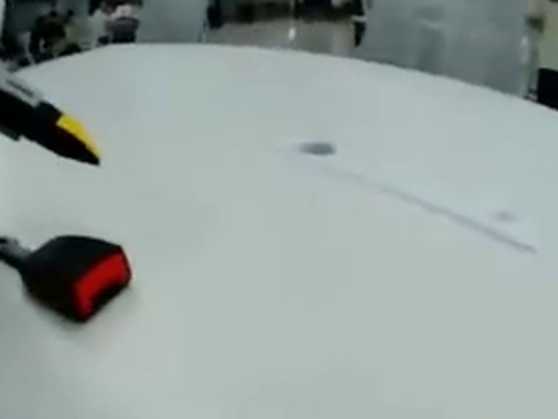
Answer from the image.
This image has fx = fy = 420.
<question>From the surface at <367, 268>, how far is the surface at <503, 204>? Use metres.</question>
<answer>0.184 metres</answer>
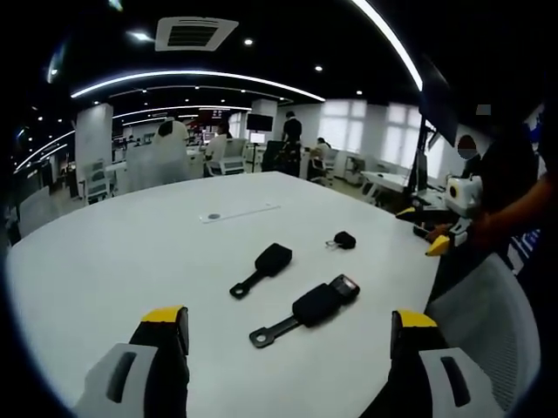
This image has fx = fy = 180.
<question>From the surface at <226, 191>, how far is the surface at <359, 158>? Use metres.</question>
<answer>3.883 metres</answer>
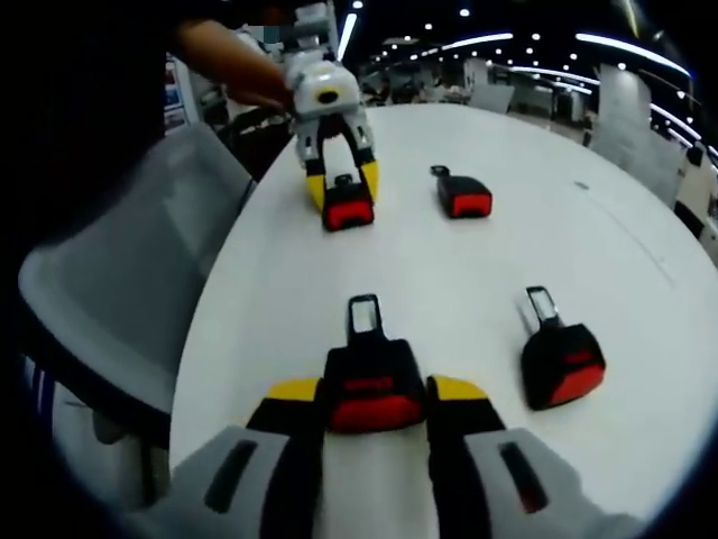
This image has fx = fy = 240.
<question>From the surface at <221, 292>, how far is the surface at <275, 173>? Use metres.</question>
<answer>0.339 metres</answer>
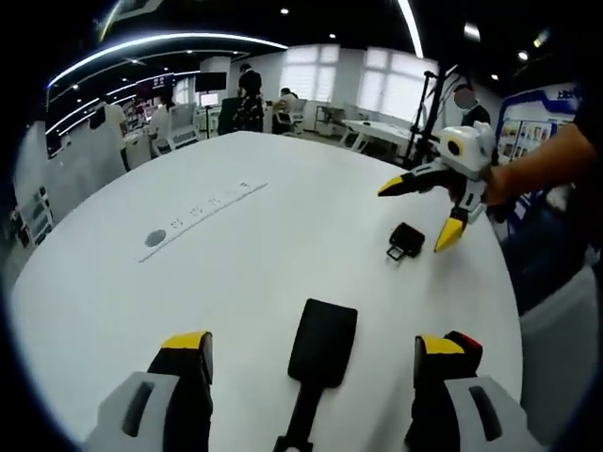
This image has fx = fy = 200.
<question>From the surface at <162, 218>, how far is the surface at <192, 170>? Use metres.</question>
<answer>0.237 metres</answer>
